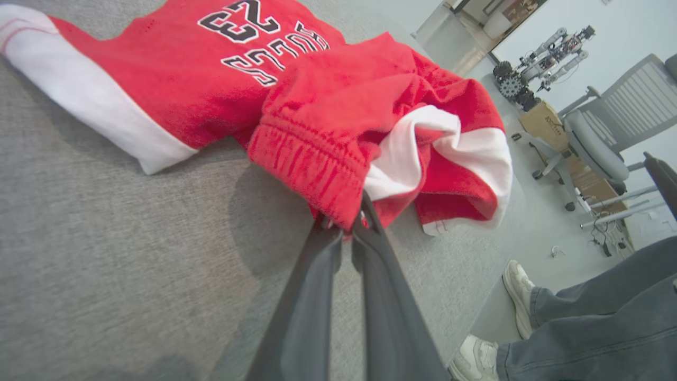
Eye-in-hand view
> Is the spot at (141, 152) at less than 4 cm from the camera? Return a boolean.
False
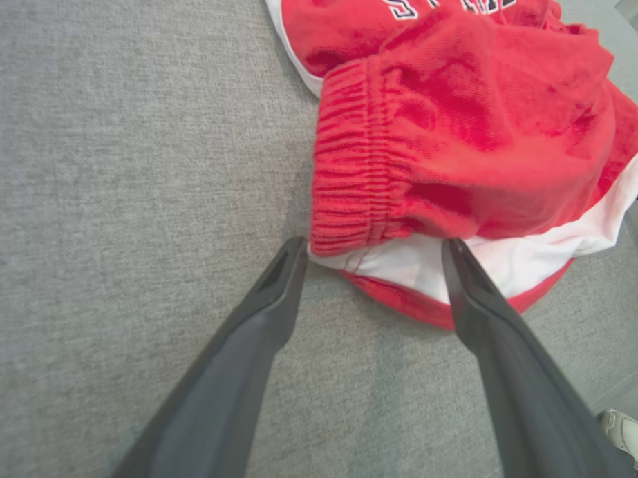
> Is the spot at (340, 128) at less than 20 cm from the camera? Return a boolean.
True
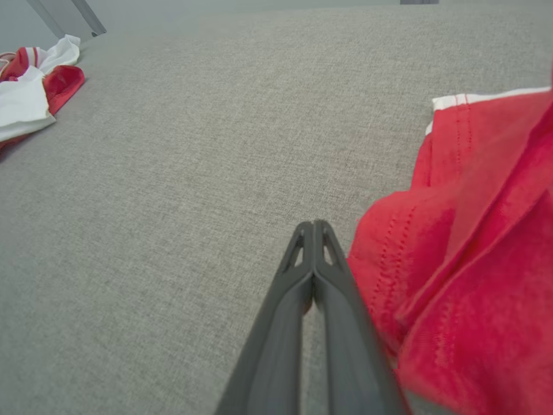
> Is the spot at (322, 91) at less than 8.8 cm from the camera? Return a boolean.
False
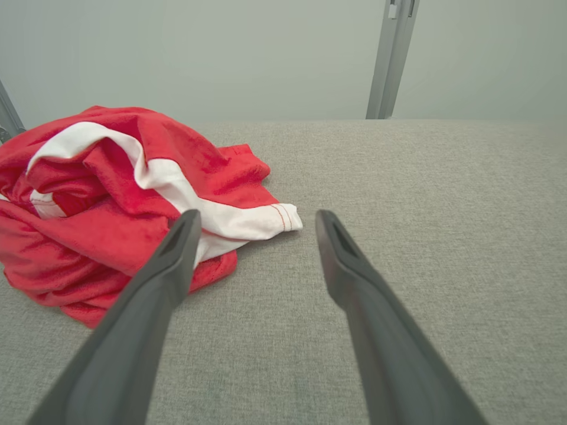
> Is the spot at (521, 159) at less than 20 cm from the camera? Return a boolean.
False
